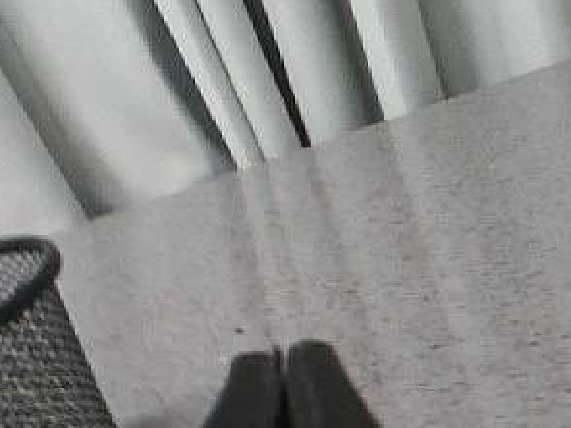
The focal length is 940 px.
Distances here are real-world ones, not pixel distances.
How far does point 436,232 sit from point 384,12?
257 millimetres

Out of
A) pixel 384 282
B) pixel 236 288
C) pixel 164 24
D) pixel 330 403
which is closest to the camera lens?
pixel 330 403

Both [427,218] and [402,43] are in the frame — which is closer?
[427,218]

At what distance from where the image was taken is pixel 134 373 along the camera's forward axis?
1.388ft

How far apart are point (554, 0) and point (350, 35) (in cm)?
14.8

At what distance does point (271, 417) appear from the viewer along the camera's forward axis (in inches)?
3.71

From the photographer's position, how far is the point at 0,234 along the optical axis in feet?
2.170

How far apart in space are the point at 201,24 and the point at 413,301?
12.95 inches

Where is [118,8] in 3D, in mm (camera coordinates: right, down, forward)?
(-118, -145, 659)

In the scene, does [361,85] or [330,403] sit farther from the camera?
[361,85]

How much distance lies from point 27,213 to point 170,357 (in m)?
0.279

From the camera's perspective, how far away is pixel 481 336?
353 millimetres

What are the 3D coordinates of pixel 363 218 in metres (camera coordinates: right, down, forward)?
(0.042, 0.002, 0.503)

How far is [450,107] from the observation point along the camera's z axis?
2.118 feet

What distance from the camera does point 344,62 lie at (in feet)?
2.264

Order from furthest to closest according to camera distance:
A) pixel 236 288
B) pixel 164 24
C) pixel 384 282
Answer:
pixel 164 24
pixel 236 288
pixel 384 282

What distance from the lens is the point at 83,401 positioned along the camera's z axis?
0.291 meters

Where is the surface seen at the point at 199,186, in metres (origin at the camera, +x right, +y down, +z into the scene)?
(-0.060, -0.020, 0.658)

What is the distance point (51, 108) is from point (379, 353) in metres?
0.402

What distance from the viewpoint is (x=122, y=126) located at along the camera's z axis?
2.264 ft

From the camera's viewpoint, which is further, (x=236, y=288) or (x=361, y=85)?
(x=361, y=85)

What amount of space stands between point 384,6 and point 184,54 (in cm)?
14.6

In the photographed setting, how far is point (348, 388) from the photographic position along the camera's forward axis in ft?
0.331
